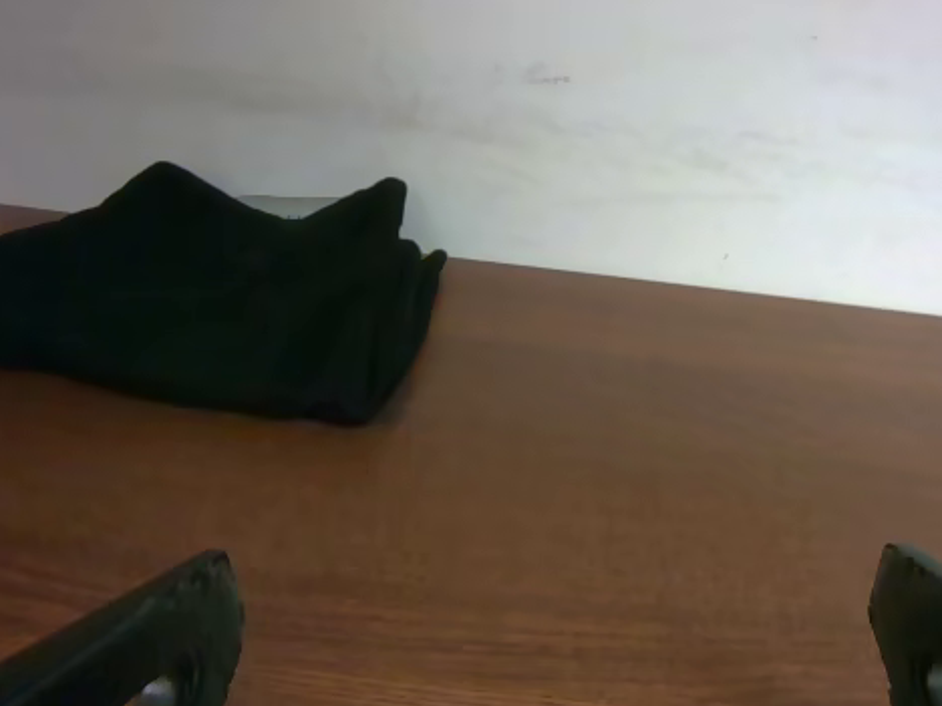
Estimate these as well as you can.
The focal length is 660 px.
Ignoring sideways offset, the black garment at (190,300) is ahead of the fingertips along the gripper's pointing direction by 13.7 inches.
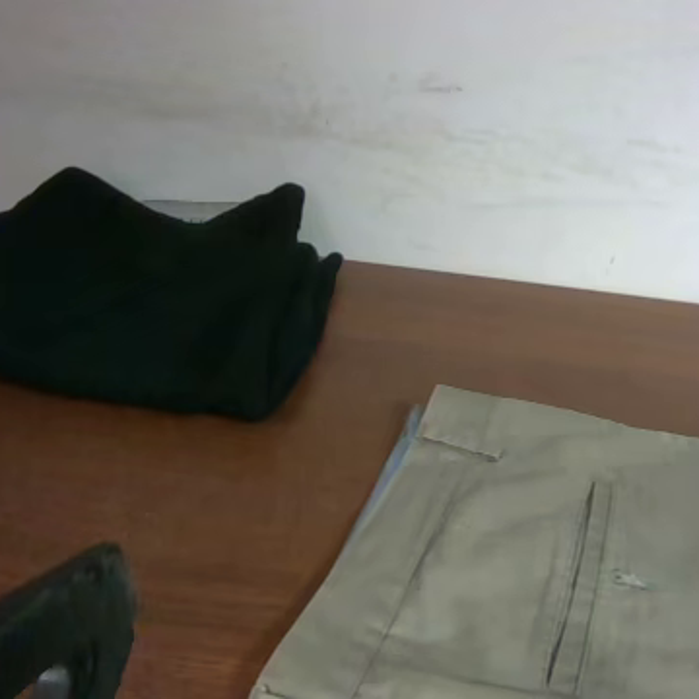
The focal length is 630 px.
Ignoring sideways offset, the khaki shorts at (538,573) are ahead of the fingertips along the gripper's pointing direction by 6.4 inches.
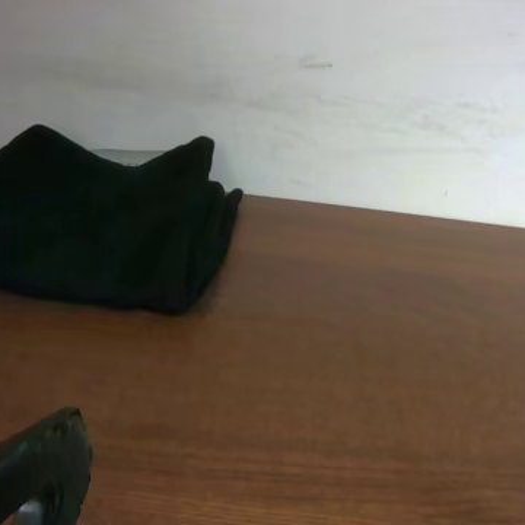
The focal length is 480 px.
Ignoring sideways offset, the black garment at (50,223) is ahead of the fingertips along the gripper's pointing direction by 13.7 inches.
